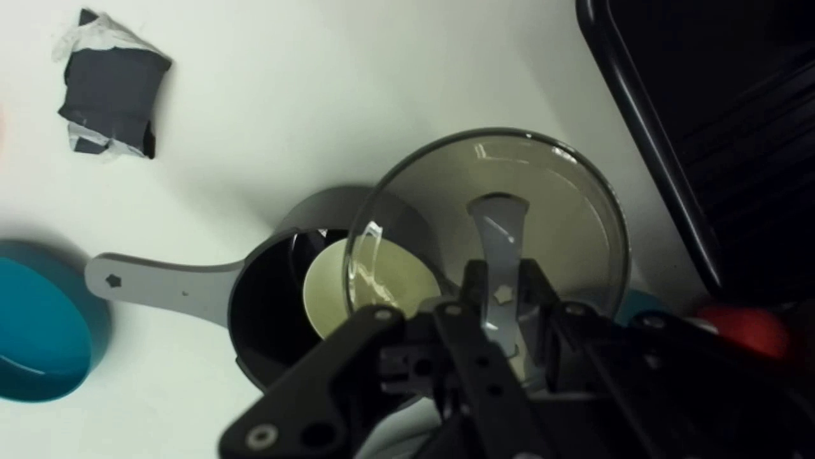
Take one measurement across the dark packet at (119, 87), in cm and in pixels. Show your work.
Real size: about 5.4 cm
Edge pixels: (63, 77), (158, 95)
Size in the image = sqrt((158 - 63)^2 + (95 - 77)^2) = 97 px
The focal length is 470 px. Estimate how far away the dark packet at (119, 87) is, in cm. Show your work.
Distance = focal length * real size / size in the image = 470 * 5.4 / 97 = 26.2 cm
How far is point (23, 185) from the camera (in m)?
0.290
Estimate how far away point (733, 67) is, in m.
0.255
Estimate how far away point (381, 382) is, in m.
0.106
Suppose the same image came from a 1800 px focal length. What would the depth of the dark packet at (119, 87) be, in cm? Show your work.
Distance = focal length * real size / size in the image = 1800 * 5.4 / 97 = 100.2 cm
